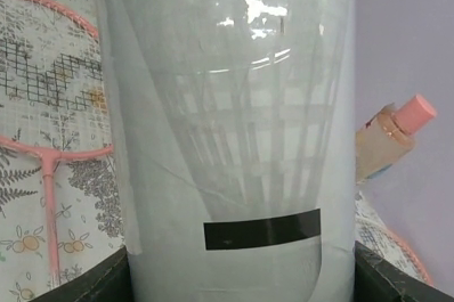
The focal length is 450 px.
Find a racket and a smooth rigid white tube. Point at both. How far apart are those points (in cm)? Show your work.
Racket: at (9, 59), depth ≈ 43.8 cm
Smooth rigid white tube: at (225, 13), depth ≈ 8.2 cm
Difference across the image ≈ 25.3 cm
Depth difference = 43.8 − 8.2 = 35.6 cm
Total distance = √(difference across the image² + depth difference²) = √(25.3² + 35.6²) = 43.7 cm
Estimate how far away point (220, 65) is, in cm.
8.4
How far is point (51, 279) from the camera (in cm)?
33.8
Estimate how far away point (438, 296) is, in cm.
9.6
